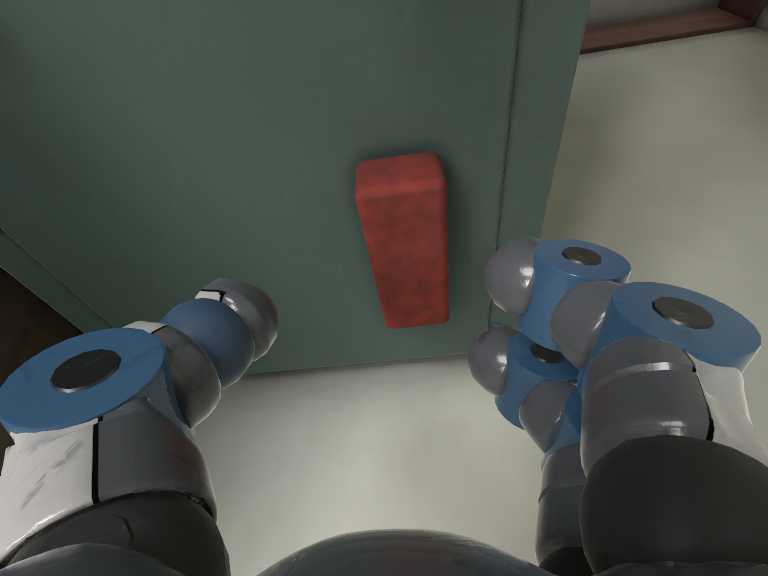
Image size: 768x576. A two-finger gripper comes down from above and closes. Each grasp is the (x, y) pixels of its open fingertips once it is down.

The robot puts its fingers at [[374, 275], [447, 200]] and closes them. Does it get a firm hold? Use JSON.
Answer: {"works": false, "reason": "too_narrow"}

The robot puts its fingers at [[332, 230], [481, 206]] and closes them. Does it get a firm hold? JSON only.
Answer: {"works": true}

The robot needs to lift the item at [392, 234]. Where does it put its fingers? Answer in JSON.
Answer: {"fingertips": [[349, 248], [467, 234]]}

